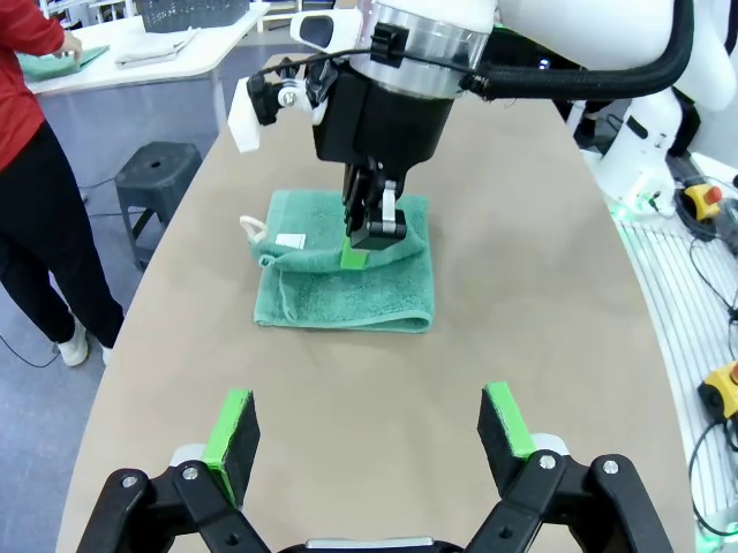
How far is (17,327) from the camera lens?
129.4cm

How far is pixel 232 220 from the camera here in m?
0.48

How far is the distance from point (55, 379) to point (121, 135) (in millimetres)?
1609

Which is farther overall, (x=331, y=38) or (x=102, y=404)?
(x=102, y=404)

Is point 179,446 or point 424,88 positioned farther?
point 179,446

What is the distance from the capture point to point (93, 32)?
1.04 m

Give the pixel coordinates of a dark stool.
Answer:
[156,173]

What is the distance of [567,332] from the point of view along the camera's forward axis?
41.3 centimetres

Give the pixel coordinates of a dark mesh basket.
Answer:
(190, 15)

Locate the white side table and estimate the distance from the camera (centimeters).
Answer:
(220, 47), 86.5 centimeters

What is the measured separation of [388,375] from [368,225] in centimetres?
14.8

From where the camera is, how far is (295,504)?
29.5 cm

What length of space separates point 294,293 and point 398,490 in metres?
0.21

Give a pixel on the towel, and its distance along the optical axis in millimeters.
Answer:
(347,282), 429 millimeters

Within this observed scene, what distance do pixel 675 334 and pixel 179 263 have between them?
77.0cm

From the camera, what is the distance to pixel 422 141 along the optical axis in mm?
265

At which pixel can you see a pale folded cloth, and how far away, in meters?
[151, 47], 0.858 meters

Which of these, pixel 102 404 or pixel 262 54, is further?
pixel 262 54

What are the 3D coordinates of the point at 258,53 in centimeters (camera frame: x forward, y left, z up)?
(298.4, 88.7, 188.4)

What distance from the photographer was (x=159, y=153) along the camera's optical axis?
1303 millimetres

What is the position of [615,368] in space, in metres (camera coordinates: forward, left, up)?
(0.388, -0.265, -0.090)

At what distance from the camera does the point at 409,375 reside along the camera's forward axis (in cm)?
37.4
